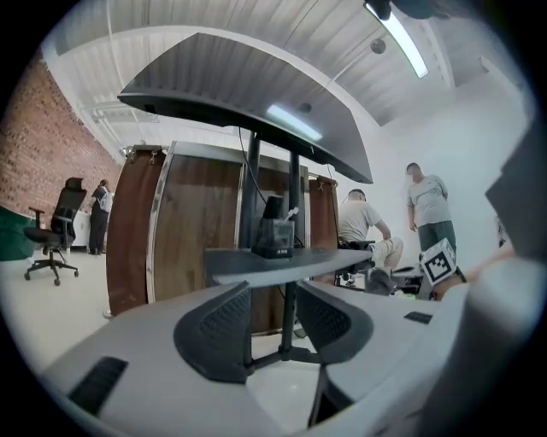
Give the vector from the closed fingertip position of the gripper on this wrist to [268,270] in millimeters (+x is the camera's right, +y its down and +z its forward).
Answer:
(-15, 26, 68)

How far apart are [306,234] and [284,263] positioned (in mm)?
476

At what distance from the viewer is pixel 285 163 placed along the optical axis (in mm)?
727

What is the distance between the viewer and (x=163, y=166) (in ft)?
1.560

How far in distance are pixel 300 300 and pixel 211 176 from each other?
0.621 m

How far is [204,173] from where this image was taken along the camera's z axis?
553 millimetres

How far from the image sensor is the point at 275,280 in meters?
0.169

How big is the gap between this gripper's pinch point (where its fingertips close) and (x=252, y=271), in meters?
0.071

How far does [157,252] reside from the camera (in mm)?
420

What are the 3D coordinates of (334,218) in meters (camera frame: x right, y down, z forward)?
(0.411, 0.023, 0.821)

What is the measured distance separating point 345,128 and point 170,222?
1.085m

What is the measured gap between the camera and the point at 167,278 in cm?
41.7

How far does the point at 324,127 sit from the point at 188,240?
0.818 m

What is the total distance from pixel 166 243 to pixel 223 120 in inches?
20.71

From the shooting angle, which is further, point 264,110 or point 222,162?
point 222,162

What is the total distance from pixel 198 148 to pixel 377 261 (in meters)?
1.763

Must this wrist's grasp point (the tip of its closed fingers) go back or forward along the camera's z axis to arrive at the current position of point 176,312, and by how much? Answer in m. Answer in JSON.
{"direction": "back", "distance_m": 0.062}

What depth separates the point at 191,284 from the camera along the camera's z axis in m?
0.450

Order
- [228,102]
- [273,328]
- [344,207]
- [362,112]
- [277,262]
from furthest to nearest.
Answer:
[362,112] > [344,207] > [273,328] > [228,102] > [277,262]

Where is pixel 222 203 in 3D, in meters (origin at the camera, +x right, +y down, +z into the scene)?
(-0.233, -0.055, 0.563)

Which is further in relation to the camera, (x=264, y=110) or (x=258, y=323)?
(x=258, y=323)

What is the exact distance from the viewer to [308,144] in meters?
0.469

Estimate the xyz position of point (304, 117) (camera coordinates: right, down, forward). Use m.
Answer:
(0.137, -0.438, 0.482)

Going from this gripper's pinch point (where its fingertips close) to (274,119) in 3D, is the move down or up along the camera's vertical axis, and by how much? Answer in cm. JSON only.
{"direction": "up", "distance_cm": 39.9}

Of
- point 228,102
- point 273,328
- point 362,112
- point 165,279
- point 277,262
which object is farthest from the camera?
point 362,112

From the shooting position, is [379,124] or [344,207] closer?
[344,207]

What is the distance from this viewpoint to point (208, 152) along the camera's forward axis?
22.69 inches
